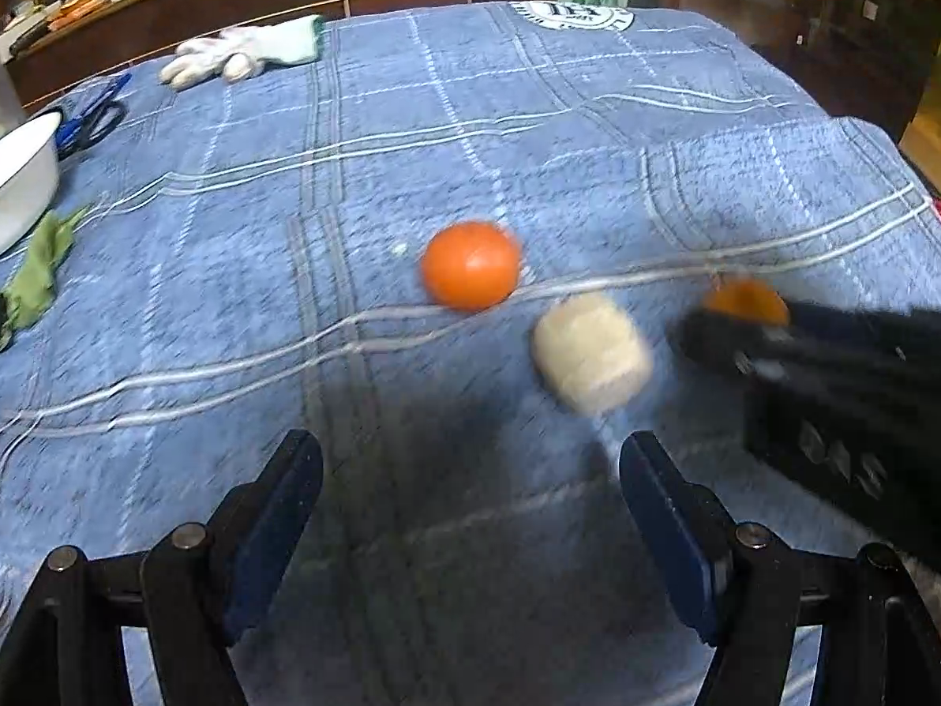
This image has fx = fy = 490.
How far should the jaws open to grab the red tomato near (469, 267) in millimetres?
34 mm
i need the depth for the red tomato near (469, 267)
(Unit: millimetres)
164 mm
